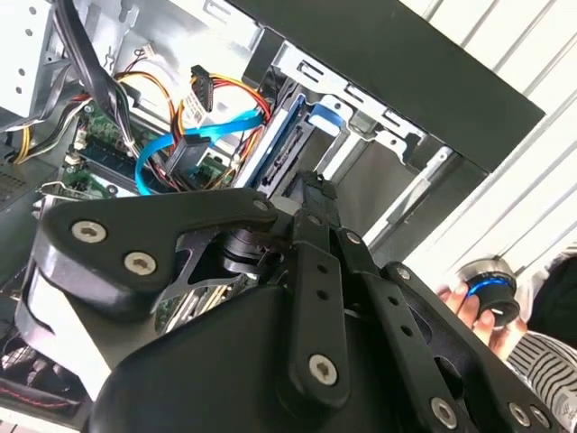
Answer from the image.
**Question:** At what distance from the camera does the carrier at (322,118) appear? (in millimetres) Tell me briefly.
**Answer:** The carrier at (322,118) is at a depth of 178 millimetres.

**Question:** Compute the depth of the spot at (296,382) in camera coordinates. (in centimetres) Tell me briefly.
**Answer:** From the lens, the spot at (296,382) is about 5.8 centimetres away.

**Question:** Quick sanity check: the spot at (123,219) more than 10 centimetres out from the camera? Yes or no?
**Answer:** no

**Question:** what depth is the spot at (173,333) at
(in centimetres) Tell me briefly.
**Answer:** The camera sees the spot at (173,333) at a depth of 6.4 centimetres.

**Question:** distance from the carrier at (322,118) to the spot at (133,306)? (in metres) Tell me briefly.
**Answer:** Measured point to point, the carrier at (322,118) and the spot at (133,306) are 0.138 metres apart.

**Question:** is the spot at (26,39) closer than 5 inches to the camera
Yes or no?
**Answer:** no

